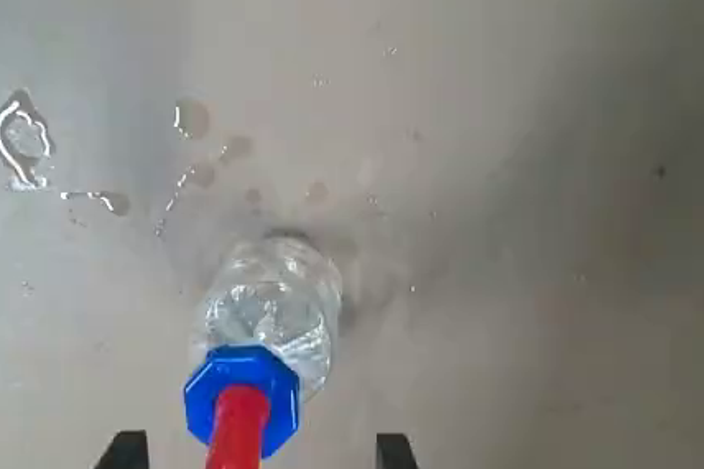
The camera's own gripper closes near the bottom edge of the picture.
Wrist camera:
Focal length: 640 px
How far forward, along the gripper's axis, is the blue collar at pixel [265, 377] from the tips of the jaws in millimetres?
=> Roughly 36 millimeters
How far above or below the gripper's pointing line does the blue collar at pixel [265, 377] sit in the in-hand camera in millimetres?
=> 8 millimeters up
